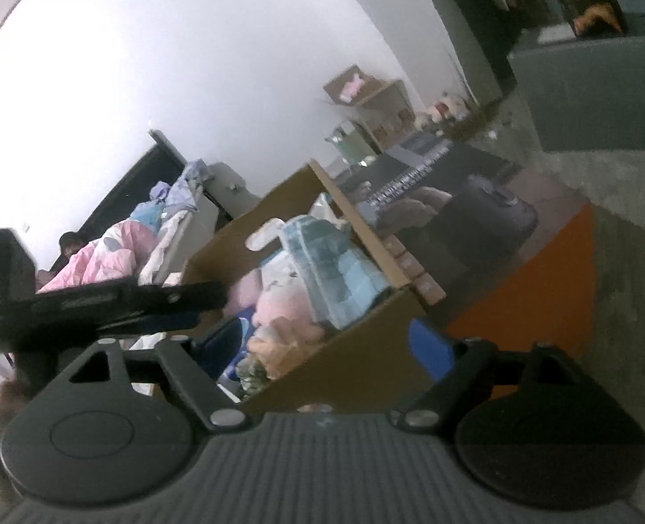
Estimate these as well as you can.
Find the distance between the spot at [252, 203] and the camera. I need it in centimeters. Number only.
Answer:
217.1
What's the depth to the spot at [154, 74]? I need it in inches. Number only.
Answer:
64.4
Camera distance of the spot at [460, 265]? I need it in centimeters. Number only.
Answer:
39.7
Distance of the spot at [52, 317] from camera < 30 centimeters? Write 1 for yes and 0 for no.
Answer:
1
